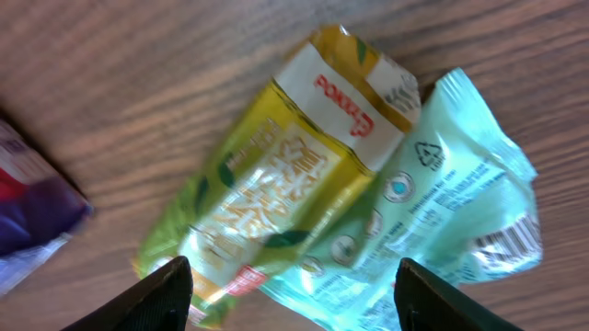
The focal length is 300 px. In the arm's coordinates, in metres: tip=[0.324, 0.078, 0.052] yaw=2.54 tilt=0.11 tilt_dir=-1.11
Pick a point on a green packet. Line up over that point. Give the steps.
Green packet: pixel (444, 212)
Spot straight below the gripper: (297, 229)
Error right in the image ≈ 0.057 m
Error up in the image ≈ 0.007 m
Image right, in the arm's axes = (cos(yaw), sin(yaw)) = (cos(2.54), sin(2.54)) = (-0.824, 0.566)
Image up, in the arm's axes = (-sin(yaw), cos(yaw)) = (-0.566, -0.824)
Move = error right × image right + error up × image up = 0.057 × (-0.824, 0.566) + 0.007 × (-0.566, -0.824) = (-0.051, 0.026) m
Goal = tip + move = (0.324, 0.078) + (-0.051, 0.026) = (0.273, 0.104) m
Distance to move = √((-0.051)² + 0.026²) = 0.057 m
Lined up before the move (within 0.02 m)? 0.057 ≥ 0.02, so no
